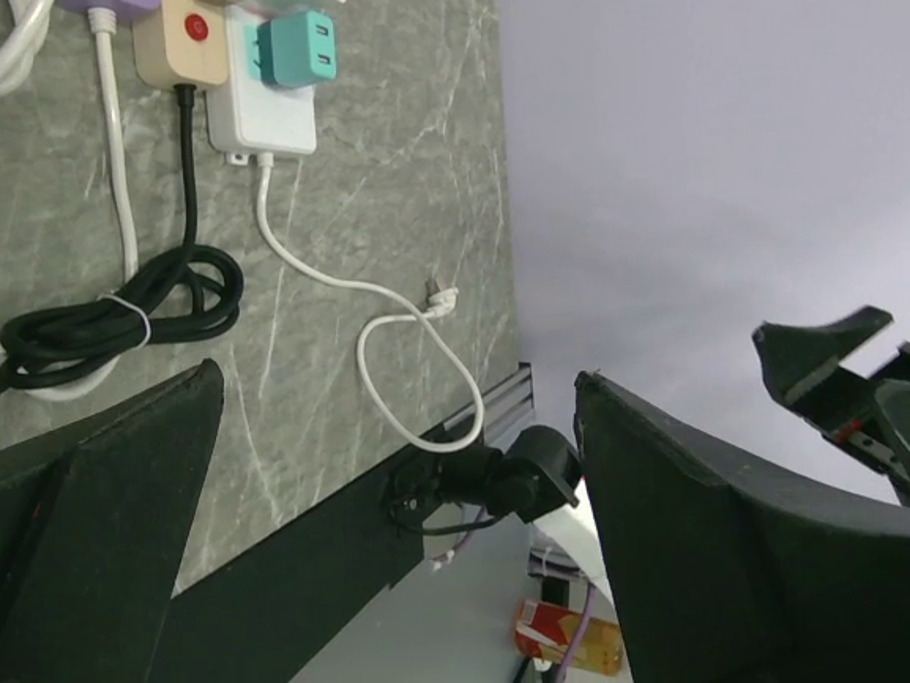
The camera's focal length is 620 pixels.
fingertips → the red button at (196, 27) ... 30.9 cm
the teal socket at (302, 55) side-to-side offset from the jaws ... 7.2 cm left
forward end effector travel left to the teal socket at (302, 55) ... 28.6 cm
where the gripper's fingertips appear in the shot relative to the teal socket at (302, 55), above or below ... below
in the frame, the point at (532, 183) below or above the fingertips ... above
